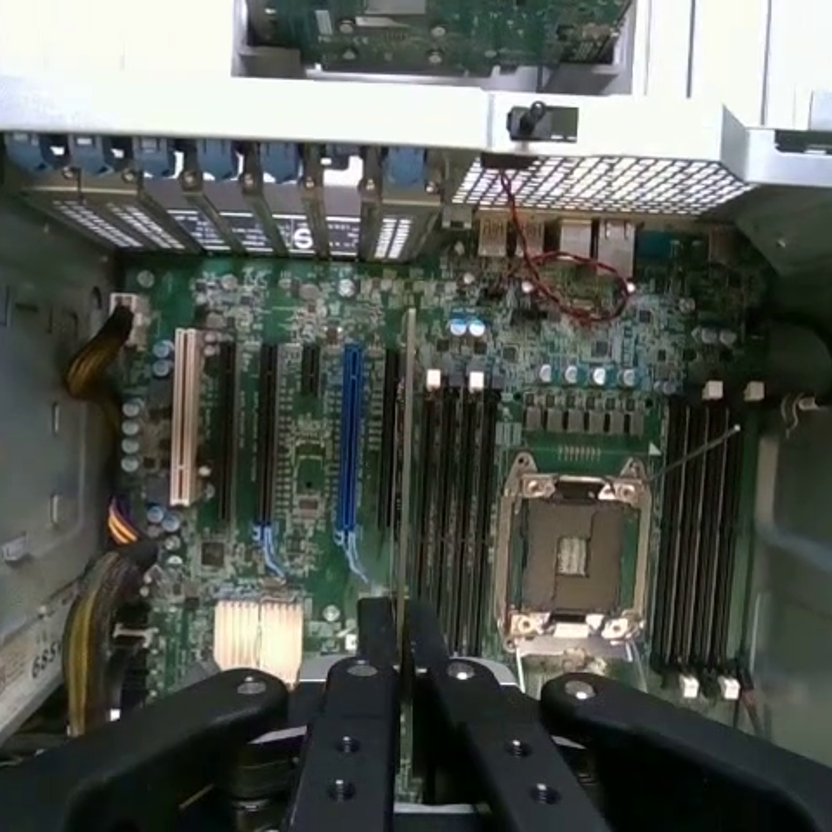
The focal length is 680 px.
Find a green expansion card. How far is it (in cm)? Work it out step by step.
Pixel: (347, 35)
Edges: (260, 38), (614, 38)
Span in pixels = 614 − 260 = 354 px
True span ≈ 15.9 cm
Depth = focal length × true span / span in pixels = 680 × 15.9 / 354 = 30.5 cm
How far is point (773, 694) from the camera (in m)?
0.33
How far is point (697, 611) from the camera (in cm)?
34.5
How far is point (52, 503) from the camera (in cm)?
28.9
